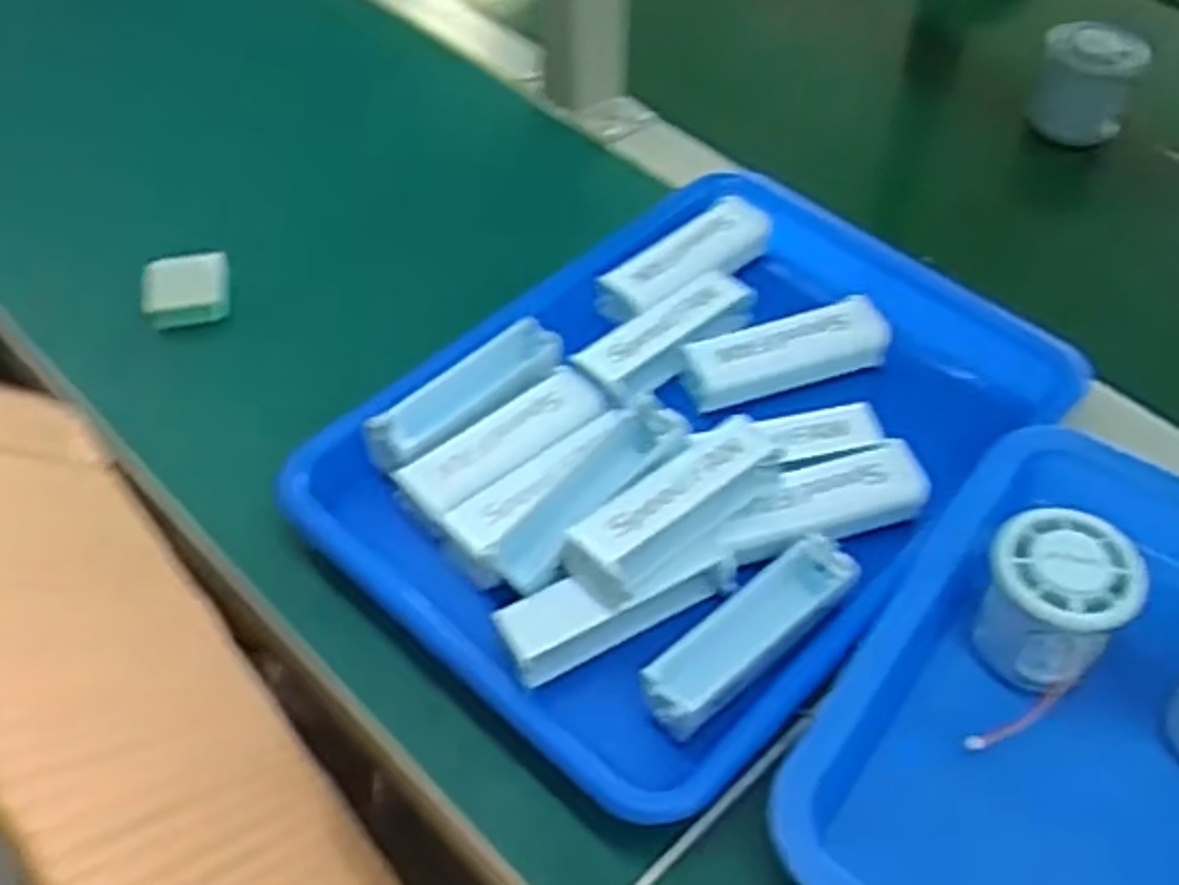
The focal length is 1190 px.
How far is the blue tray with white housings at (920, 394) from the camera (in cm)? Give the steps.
Edge pixels: (906, 254), (489, 709)
Physical span ≈ 29.7 cm
Span in pixels = √((906 − 489)² + (709 − 254)²) = 617 px
Distance = focal length × physical span / span in pixels = 1190 × 29.7 / 617 = 57.3 cm
